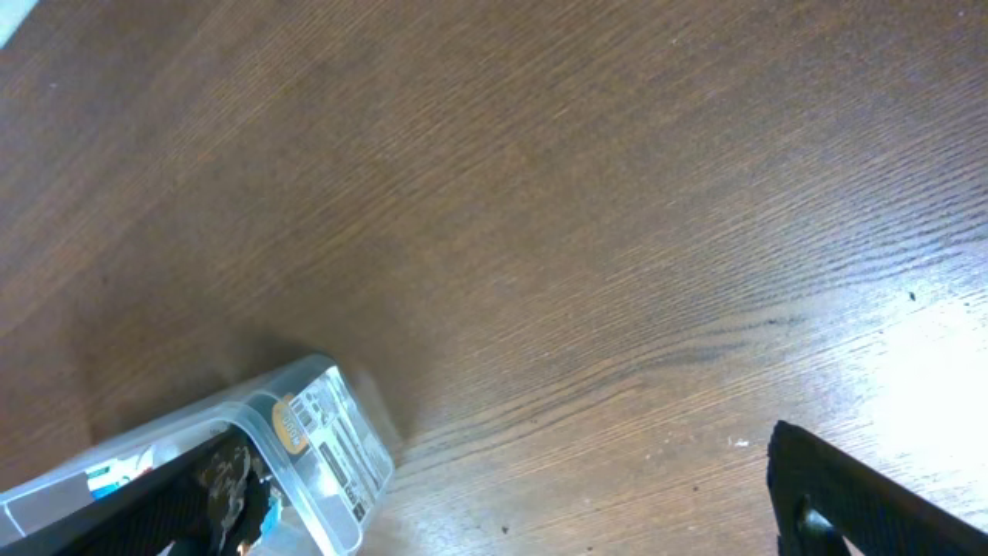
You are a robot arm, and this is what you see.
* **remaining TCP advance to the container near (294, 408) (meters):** 0.160
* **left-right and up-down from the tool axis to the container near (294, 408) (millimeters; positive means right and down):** [-115, 120]
